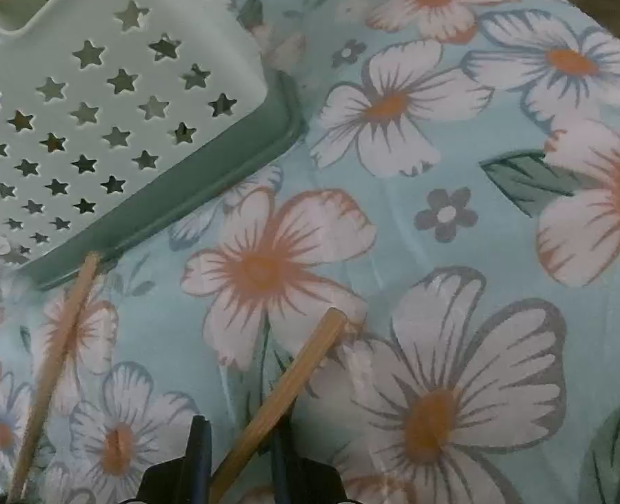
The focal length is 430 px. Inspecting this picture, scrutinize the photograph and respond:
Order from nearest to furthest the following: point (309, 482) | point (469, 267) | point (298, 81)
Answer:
point (309, 482)
point (469, 267)
point (298, 81)

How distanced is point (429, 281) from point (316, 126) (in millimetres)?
79

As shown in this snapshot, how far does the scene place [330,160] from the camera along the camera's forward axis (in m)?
0.146

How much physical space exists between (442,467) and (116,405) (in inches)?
4.69

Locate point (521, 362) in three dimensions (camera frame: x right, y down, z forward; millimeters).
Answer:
(51, 23, 88)

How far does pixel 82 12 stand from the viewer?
100 millimetres

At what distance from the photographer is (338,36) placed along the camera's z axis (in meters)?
0.176

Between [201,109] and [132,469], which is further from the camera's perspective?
[201,109]

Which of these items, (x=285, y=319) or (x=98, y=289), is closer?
(x=285, y=319)

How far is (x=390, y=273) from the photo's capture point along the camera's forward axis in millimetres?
115

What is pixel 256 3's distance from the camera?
22.0 cm

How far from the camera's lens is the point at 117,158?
150 mm

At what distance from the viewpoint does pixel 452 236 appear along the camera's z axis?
0.111 m

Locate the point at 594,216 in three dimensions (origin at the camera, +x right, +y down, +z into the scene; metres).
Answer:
(0.076, -0.013, 0.094)

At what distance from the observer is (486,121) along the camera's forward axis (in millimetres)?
122

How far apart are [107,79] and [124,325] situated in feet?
0.318

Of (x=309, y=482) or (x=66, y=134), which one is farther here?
(x=66, y=134)

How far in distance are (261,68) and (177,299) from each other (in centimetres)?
10.1

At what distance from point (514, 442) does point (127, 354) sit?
0.450 ft

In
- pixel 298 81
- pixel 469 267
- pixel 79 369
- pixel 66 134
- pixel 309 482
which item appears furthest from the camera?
pixel 298 81

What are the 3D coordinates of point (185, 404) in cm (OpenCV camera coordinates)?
(-4.0, 4.9, 12.6)

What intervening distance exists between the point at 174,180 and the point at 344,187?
7.1 cm

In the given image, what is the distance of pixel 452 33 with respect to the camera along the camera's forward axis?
0.144 m
